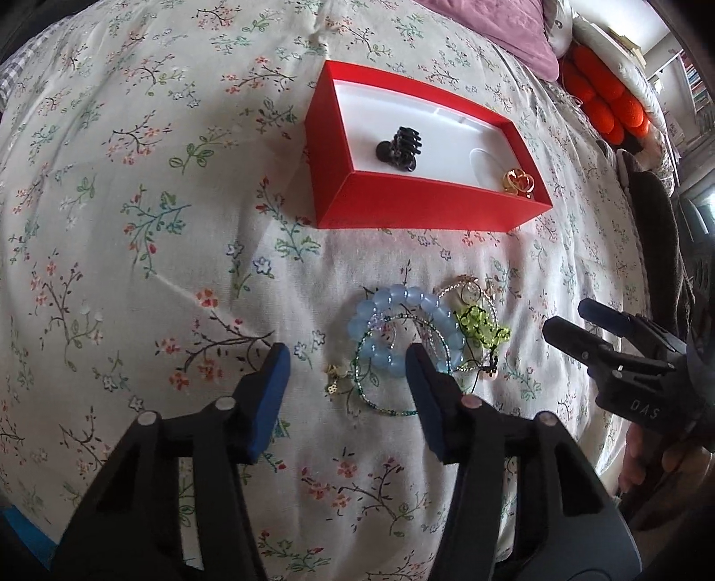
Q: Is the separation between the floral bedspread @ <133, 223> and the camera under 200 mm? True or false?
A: true
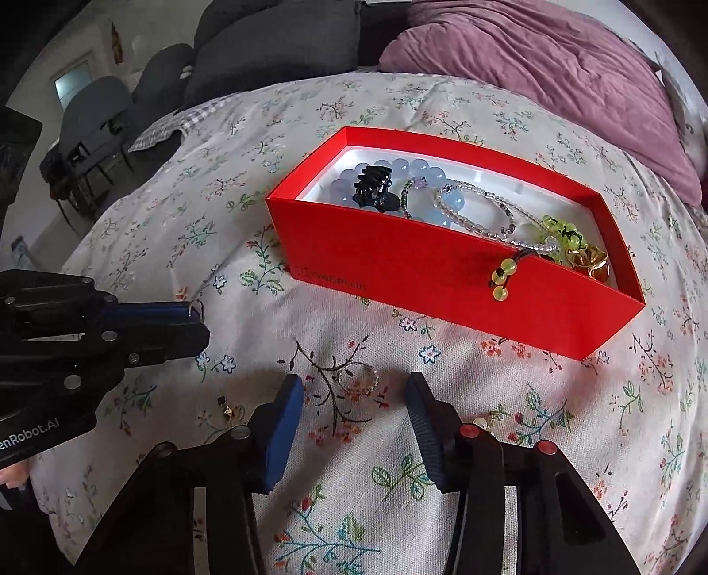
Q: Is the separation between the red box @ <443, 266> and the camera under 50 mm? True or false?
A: false
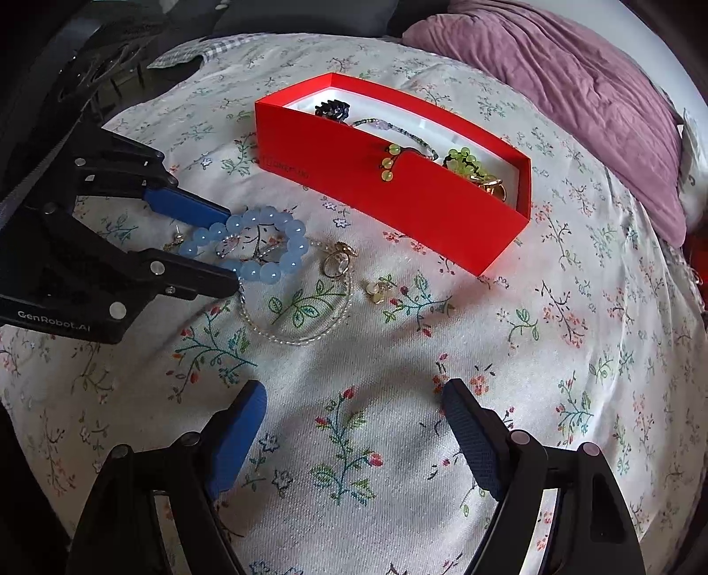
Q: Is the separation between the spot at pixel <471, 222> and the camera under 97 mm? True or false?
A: false
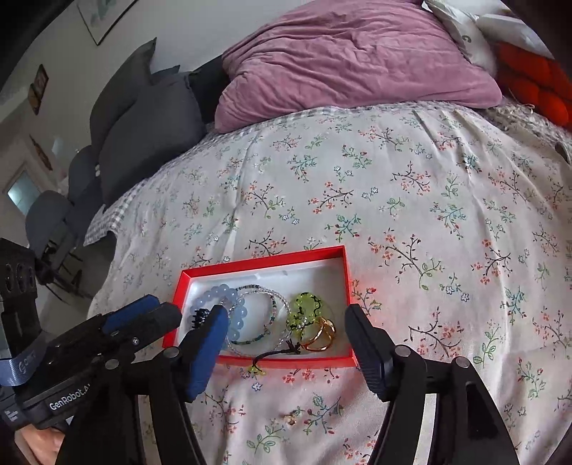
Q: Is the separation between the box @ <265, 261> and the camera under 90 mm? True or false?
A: false
